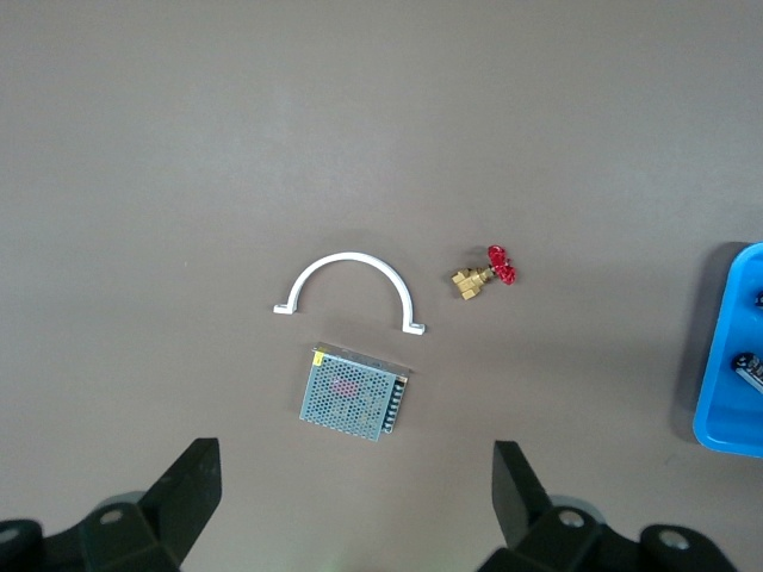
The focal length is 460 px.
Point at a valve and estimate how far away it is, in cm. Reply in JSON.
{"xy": [470, 280], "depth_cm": 57.6}
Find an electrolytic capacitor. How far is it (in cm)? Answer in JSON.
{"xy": [745, 364], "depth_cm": 55.7}
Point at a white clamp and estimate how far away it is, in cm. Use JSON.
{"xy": [284, 309], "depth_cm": 60.6}
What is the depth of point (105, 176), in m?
0.625
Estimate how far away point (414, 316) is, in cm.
61.4
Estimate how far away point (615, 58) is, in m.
0.537
